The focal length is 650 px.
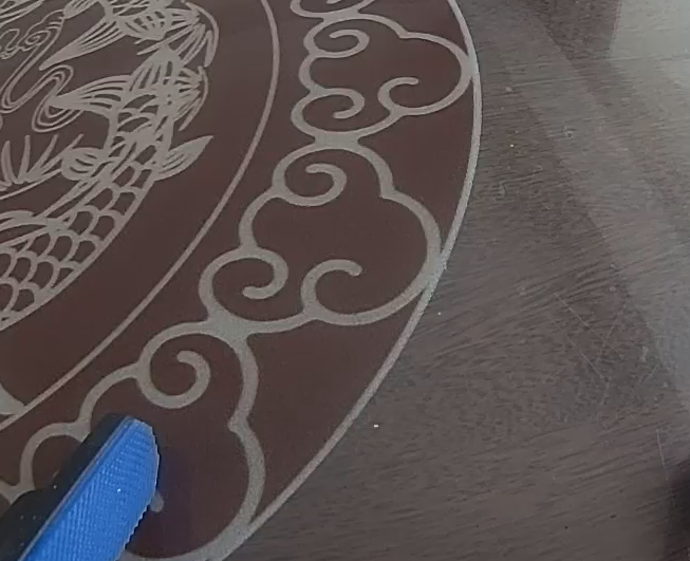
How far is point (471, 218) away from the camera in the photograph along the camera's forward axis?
0.140 m

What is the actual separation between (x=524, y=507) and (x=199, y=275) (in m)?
0.081

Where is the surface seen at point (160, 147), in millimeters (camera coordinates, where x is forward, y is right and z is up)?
(162, -48, 34)

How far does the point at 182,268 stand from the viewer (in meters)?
0.140

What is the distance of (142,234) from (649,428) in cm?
11.7

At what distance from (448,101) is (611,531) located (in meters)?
0.110

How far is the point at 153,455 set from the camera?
11.4 cm

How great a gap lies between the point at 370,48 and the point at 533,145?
5.6 cm

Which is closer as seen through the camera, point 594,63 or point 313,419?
point 313,419

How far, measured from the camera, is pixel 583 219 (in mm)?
137

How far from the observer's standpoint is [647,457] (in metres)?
0.107

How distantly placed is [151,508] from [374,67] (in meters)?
0.123

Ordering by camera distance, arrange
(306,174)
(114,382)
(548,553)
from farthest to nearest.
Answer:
(306,174) → (114,382) → (548,553)

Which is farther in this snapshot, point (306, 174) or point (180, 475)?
point (306, 174)

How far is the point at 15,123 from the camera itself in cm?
17.5

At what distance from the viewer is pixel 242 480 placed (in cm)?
11.5

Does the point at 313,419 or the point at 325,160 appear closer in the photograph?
the point at 313,419

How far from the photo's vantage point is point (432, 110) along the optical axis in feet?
0.522

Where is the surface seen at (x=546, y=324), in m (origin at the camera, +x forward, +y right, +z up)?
(0.124, 0.040, -0.009)

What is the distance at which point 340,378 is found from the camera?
123mm

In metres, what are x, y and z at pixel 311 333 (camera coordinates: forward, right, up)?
(0.129, -0.007, -0.010)

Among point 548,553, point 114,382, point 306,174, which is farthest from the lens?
point 306,174

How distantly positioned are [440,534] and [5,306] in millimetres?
109
